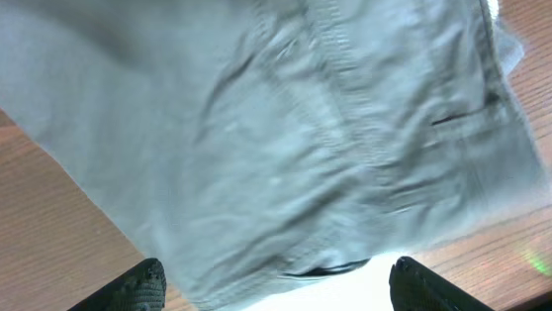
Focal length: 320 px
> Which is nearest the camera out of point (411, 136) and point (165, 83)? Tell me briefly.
Point (165, 83), by the look of it.
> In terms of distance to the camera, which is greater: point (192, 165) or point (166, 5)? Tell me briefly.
Point (192, 165) is further away.
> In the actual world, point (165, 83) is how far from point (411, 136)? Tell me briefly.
My estimate is 182 millimeters.
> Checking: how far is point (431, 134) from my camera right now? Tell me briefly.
It's about 250 millimeters away.
